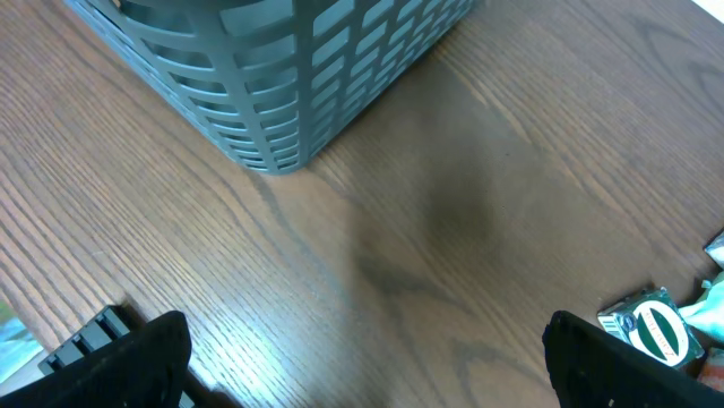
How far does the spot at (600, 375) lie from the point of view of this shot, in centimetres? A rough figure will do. 7 cm
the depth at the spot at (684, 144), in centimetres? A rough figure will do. 41 cm
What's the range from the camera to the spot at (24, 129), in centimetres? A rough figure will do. 34 cm
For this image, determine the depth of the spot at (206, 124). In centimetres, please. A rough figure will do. 24 cm
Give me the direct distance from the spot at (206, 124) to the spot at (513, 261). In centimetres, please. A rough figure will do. 29 cm
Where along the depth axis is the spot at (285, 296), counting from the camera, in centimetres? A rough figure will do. 32 cm
